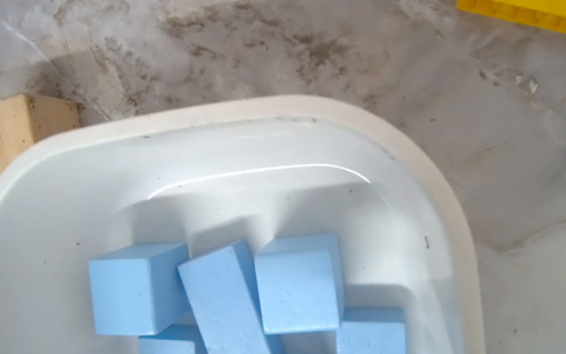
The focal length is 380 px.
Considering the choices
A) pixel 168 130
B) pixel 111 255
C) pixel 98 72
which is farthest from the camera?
pixel 98 72

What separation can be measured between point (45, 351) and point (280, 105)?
129 millimetres

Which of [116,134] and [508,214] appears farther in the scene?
[508,214]

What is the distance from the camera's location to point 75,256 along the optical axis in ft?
0.55

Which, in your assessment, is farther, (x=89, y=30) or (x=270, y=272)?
(x=89, y=30)

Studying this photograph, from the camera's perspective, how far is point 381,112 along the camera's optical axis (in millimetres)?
164

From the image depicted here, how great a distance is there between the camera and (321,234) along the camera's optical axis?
0.551 ft

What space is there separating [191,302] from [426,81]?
13.3 centimetres

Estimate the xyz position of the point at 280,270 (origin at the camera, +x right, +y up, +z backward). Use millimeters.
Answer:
(0, -33, -143)

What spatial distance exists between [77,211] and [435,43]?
0.529 feet

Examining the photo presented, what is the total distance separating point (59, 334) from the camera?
0.16 m

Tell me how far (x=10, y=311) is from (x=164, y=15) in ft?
0.43

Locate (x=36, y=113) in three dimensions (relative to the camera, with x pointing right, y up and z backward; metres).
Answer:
(-0.105, 0.025, -0.175)

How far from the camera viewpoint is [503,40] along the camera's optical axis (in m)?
0.15

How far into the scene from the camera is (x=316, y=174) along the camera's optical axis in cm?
17.0

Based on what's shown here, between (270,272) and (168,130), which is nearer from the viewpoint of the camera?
(168,130)

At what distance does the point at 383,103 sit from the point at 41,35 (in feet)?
0.56

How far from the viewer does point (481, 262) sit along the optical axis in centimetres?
15.5

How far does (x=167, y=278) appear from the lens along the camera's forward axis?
0.17 m

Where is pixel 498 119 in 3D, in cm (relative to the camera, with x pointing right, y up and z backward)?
(8.8, 2.2, -15.2)

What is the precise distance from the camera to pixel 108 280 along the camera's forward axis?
0.523 feet

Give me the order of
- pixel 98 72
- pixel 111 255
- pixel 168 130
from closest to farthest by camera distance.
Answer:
1. pixel 168 130
2. pixel 111 255
3. pixel 98 72

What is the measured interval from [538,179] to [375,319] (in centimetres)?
8.5
